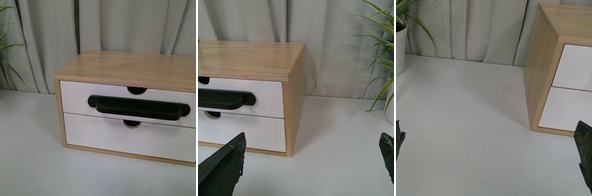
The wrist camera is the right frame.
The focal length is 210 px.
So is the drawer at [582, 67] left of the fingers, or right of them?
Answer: Right.
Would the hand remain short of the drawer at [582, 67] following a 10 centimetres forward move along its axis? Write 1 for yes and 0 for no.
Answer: 1
